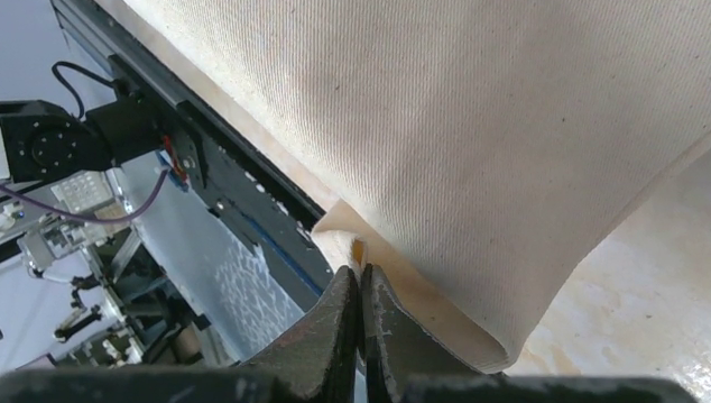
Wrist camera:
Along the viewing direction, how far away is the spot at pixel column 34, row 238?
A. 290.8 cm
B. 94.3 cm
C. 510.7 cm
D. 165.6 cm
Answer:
B
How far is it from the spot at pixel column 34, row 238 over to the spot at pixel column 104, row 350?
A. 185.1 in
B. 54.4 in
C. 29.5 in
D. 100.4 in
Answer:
D
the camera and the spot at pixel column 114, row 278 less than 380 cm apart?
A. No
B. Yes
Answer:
B
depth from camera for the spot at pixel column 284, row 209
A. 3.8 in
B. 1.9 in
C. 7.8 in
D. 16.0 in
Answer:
D
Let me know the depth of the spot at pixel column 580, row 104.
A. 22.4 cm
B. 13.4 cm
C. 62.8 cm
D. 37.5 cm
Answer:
B
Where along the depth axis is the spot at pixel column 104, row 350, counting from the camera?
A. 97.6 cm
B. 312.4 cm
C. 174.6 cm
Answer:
B
